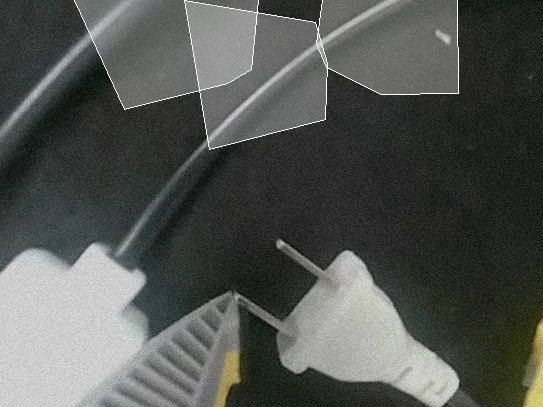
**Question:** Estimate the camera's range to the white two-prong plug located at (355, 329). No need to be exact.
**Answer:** 4 inches

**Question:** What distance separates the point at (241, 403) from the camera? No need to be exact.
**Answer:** 5 inches

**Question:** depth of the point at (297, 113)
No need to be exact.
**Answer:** 4 inches

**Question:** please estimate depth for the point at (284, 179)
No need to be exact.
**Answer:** 4 inches

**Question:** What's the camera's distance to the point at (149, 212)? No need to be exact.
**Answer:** 4 inches

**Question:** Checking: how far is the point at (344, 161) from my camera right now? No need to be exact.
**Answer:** 4 inches

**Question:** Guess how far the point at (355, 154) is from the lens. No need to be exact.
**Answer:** 4 inches

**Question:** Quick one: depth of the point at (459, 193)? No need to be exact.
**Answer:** 5 inches

